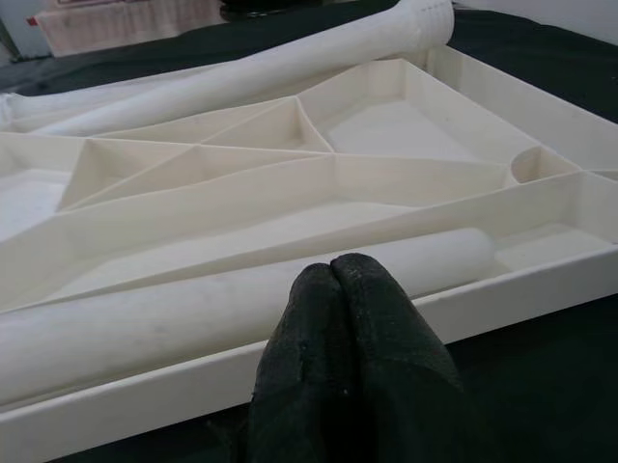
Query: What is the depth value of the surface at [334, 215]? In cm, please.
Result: 24.6 centimeters.
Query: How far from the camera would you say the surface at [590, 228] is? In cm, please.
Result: 20.2 centimeters.
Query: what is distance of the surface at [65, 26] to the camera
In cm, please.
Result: 105.9 centimeters.
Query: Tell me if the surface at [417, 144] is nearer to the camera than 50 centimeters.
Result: Yes.
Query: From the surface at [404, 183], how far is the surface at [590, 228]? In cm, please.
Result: 10.0 centimeters.
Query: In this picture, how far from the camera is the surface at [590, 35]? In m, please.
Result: 0.455 meters.
